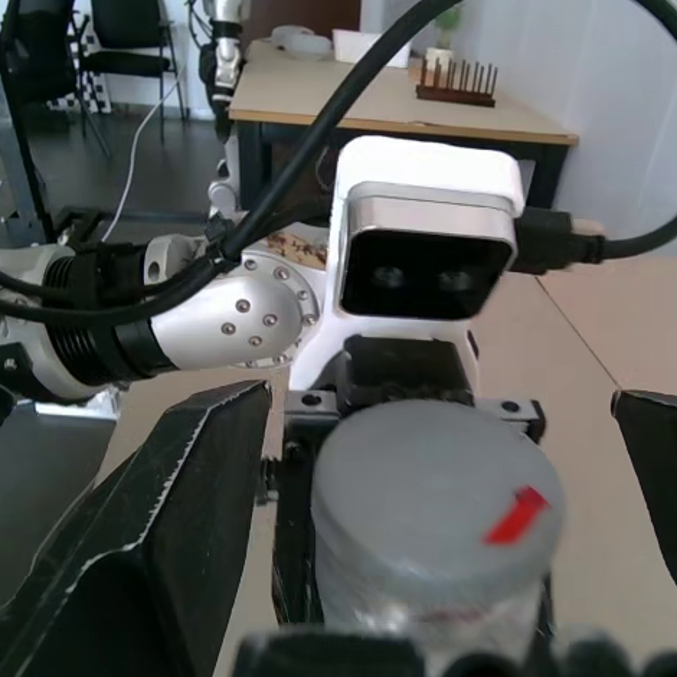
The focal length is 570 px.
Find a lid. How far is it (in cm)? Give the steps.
Pixel: (429, 497)
Endpoints: (313, 503), (561, 503)
Apparent size = 561 - 313 = 248 px
Actual size ≈ 4.2 cm
Depth = focal length × actual size / apparent size = 570 × 4.2 / 248 = 9.7 cm
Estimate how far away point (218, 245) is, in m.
0.160
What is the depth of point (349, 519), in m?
0.089
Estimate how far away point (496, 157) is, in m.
0.135
